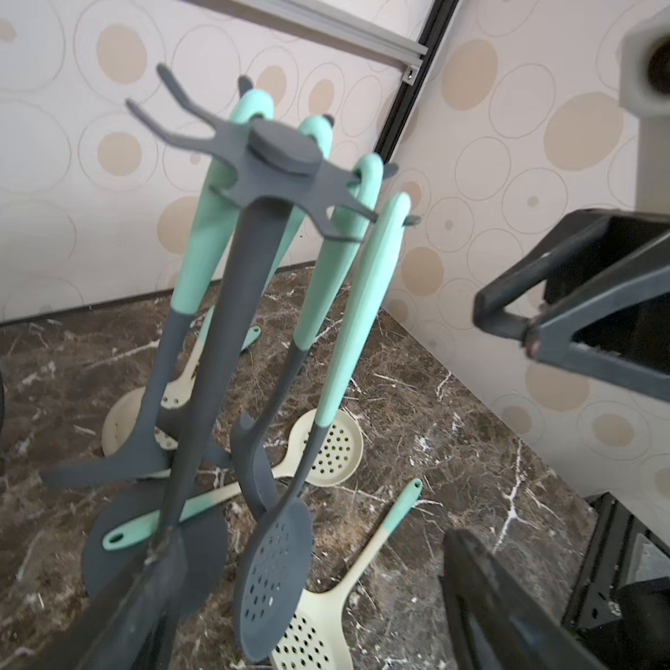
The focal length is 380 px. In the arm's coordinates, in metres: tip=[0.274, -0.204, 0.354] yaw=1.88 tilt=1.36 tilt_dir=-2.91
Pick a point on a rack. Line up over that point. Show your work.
Rack: at (282, 152)
Spot straight below the gripper: below the picture
Gap right in the picture ~ -0.029 m
Gap up in the picture ~ 0.091 m
Picture right, in the arm's axes = (cos(yaw), sin(yaw)) = (cos(1.88), sin(1.88)) = (-0.304, 0.953)
Picture up, in the arm's axes = (-sin(yaw), cos(yaw)) = (-0.953, -0.304)
Move = gap right * picture right + gap up * picture up = -0.029 * (-0.304, 0.953) + 0.091 * (-0.953, -0.304) = (-0.078, -0.055) m
New position = tip + move = (0.274, -0.204) + (-0.078, -0.055) = (0.196, -0.259) m
Length of the move = sqrt((-0.078)**2 + (-0.055)**2) = 0.095 m
Lined up before moving (within 0.02 m)? 0.095 >= 0.02, so no
